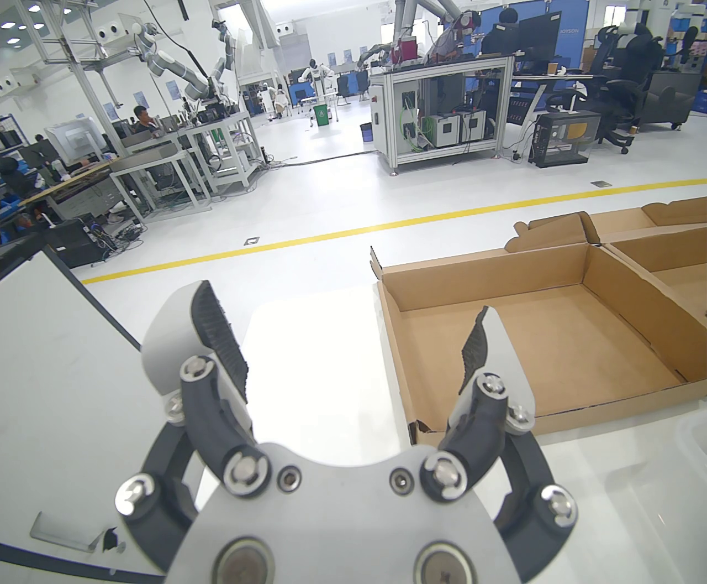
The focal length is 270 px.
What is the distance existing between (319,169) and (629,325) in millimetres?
3823

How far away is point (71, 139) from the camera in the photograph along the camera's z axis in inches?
111.72

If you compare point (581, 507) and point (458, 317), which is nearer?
point (581, 507)

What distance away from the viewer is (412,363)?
0.322 meters

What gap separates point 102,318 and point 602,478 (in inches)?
29.20

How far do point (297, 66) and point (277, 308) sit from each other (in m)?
7.807

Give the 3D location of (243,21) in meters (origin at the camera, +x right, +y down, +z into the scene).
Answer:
(-1.966, -5.330, 4.749)

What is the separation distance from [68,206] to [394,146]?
3535mm

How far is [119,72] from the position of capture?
11.716 ft

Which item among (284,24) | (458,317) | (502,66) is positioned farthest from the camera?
(284,24)

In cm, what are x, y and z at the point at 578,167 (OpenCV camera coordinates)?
(223.4, -122.3, 238.1)

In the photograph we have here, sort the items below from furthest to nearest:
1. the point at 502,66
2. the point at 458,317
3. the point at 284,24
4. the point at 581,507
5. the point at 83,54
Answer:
the point at 284,24 > the point at 83,54 > the point at 502,66 > the point at 458,317 > the point at 581,507

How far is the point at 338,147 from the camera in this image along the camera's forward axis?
13.997ft

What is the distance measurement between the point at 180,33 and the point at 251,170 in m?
2.554

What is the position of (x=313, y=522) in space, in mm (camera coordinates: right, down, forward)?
(-6, 44, 49)

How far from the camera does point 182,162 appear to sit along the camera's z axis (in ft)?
11.070

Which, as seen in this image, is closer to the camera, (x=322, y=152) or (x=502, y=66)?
(x=502, y=66)

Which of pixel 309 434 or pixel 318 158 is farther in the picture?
pixel 318 158

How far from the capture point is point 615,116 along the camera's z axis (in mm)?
2551

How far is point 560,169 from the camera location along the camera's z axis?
2.401 meters

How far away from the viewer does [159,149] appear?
3093 mm

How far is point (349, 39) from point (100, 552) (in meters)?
7.606

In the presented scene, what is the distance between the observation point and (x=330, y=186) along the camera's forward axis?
3069mm
